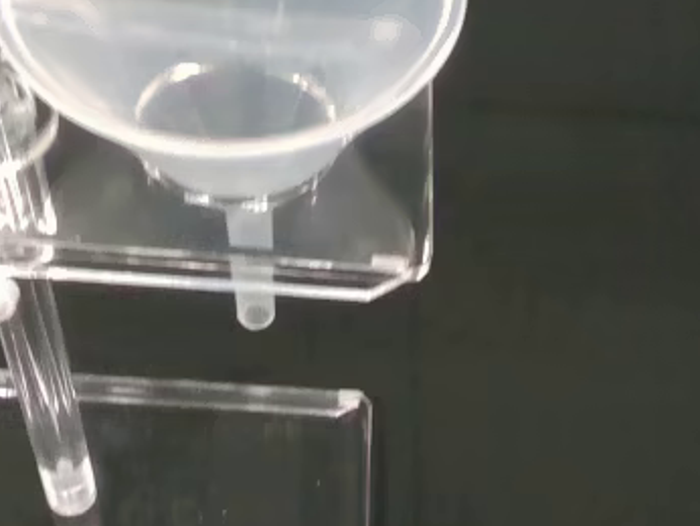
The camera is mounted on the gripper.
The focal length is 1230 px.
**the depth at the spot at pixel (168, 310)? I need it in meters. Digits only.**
0.460

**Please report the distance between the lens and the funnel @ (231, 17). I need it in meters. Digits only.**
0.266

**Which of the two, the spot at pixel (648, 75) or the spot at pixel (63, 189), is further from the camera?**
spot at pixel (648, 75)

